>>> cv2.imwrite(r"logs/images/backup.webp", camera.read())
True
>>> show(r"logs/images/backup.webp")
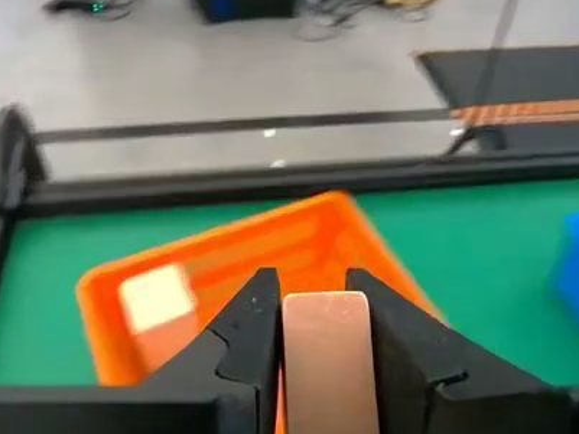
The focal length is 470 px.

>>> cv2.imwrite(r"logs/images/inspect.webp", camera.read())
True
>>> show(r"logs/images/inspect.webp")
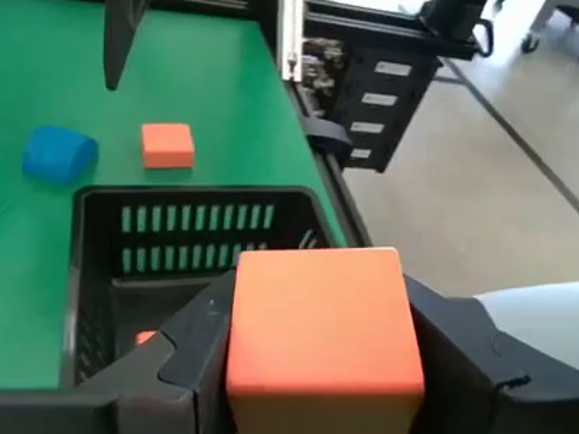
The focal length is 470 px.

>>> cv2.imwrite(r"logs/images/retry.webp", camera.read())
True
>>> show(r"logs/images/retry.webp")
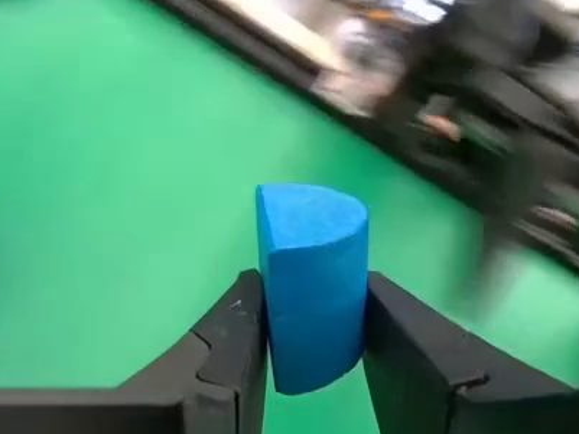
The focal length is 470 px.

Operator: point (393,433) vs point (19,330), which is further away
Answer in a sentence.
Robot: Point (19,330) is further away.
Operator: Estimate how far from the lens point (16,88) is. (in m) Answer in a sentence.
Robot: It's about 0.32 meters away.
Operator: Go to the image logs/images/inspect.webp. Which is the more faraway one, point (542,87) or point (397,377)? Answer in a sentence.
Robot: It would be point (542,87).
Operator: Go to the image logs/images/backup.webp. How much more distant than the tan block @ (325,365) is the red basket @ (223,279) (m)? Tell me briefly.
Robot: Roughly 0.19 meters.
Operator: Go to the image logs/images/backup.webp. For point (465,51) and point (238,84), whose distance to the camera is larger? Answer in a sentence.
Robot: Point (465,51) sits farther back.
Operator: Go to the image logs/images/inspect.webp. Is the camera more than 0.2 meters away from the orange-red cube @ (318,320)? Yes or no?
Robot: no
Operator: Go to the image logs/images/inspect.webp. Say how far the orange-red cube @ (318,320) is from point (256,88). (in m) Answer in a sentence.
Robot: It's about 0.36 meters.
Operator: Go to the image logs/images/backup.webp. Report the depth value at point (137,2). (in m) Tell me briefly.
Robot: Somewhere near 2.41 meters.
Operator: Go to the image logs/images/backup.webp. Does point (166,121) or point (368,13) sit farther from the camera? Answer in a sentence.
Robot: It's point (368,13).
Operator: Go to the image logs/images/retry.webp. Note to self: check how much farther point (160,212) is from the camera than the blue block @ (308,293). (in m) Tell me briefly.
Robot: Just about 0.23 meters.
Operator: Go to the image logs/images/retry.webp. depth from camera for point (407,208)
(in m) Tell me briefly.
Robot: About 0.46 meters from the camera.
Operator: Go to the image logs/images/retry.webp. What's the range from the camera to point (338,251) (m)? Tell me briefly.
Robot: 0.08 meters, roughly.
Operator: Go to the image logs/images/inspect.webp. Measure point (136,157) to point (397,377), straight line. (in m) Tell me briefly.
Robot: Approximately 0.27 meters.
